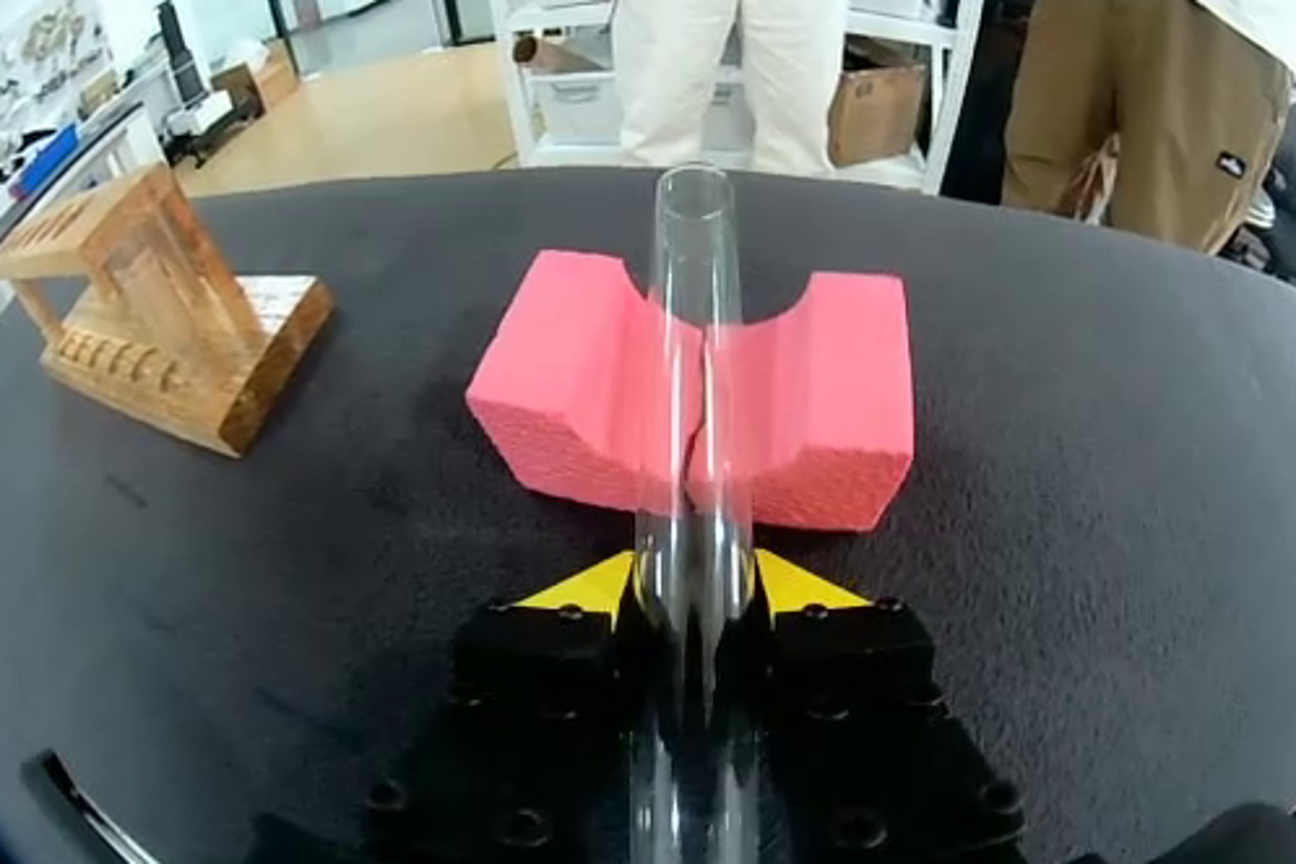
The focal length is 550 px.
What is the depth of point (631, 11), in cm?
74.2
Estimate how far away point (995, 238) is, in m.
0.19
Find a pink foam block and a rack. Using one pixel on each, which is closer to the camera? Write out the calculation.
Pink foam block: at (823, 370), depth ≈ 9.6 cm
Rack: at (943, 37), depth ≈ 105.2 cm
Comparison: 9.6 < 105.2
Closer: pink foam block
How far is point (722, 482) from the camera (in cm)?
9.6
